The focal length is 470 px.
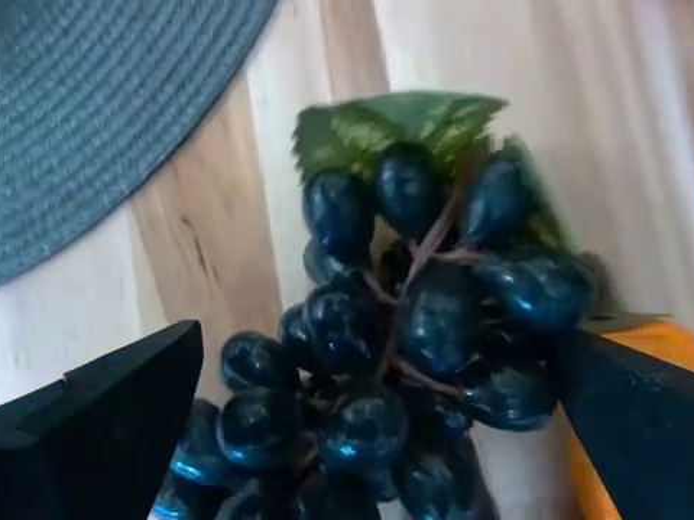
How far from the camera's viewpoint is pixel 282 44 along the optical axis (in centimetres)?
14.6

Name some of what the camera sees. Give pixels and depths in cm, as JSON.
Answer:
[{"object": "orange pepper", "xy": [668, 344], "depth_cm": 10.6}]

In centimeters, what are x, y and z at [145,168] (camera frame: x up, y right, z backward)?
(2.8, -6.2, -14.3)

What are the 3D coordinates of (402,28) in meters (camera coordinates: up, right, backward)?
(0.072, 0.017, -0.145)

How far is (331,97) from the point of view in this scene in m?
0.144

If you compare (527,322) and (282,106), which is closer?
(527,322)

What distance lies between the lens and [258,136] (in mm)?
144

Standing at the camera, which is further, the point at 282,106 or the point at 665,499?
the point at 282,106

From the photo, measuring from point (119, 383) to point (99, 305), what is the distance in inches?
3.18

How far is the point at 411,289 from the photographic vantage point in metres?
0.103

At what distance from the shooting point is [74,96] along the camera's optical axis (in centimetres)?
14.6

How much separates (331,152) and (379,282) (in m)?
0.033

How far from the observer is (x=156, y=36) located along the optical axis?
0.146 metres

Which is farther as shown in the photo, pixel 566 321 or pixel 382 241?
pixel 382 241

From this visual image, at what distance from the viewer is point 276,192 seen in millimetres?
142

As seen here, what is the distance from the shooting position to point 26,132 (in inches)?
5.71

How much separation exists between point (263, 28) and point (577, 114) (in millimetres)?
100

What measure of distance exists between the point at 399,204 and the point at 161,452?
70mm
